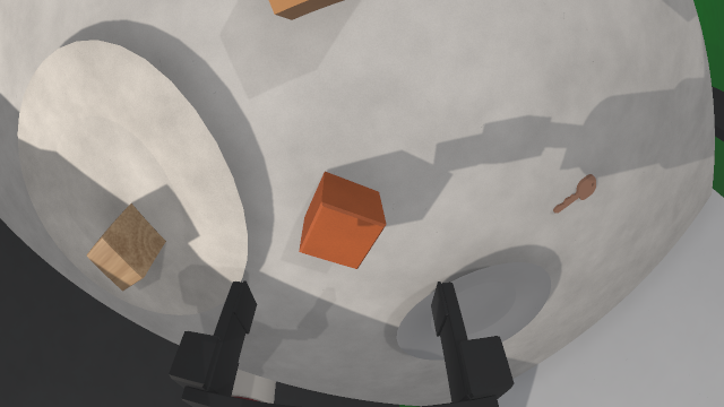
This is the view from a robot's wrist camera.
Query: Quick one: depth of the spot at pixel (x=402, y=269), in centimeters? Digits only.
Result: 22.6
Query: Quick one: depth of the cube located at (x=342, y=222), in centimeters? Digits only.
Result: 14.9
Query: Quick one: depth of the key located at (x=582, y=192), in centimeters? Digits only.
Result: 19.3
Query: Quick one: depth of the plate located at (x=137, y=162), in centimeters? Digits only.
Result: 15.2
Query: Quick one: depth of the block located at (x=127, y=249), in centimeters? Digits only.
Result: 15.1
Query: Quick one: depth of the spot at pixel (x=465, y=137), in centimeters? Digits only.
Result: 16.6
